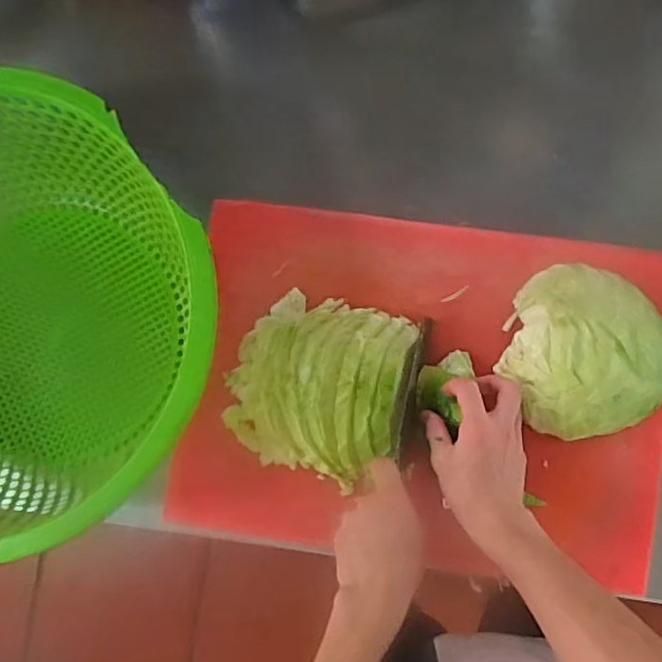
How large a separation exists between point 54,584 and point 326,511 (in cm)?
133.3

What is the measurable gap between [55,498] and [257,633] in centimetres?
101.5

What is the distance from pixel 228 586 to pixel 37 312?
1.02 metres

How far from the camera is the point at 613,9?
771 mm

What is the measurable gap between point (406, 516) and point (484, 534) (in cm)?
6.7

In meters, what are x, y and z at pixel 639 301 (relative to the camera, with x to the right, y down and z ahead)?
(0.282, -0.024, 0.535)

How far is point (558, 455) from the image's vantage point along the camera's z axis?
1.929 ft

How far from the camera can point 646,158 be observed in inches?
30.87

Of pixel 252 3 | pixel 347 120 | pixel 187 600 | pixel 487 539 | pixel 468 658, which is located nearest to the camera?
pixel 487 539

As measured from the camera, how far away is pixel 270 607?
1.44m

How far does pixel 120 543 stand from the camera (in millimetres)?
1583

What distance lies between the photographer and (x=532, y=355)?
0.54 m

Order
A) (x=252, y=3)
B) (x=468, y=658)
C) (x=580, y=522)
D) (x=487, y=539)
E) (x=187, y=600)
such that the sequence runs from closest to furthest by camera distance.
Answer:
(x=487, y=539) → (x=468, y=658) → (x=580, y=522) → (x=252, y=3) → (x=187, y=600)

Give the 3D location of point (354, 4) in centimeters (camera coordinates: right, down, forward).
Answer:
(3.3, -40.7, 80.3)

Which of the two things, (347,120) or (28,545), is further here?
(347,120)

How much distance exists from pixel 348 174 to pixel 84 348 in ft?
1.20

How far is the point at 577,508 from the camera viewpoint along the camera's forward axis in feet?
1.91

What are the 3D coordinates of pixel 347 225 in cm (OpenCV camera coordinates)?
(1.9, -10.7, 63.5)

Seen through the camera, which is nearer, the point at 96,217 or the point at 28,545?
the point at 28,545

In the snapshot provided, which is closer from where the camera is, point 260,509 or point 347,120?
point 260,509

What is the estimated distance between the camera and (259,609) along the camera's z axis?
144.8cm

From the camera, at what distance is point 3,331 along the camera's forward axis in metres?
0.72

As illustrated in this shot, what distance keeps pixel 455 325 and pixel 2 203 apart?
530mm
